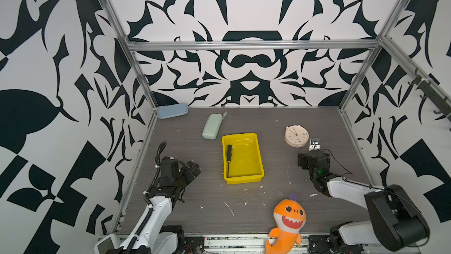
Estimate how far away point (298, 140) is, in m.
1.04
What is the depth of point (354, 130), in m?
1.18
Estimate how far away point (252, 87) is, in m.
1.18
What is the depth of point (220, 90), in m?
1.19
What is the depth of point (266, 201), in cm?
87.3
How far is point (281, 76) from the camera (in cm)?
112.2
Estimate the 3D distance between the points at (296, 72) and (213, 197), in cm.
78.6
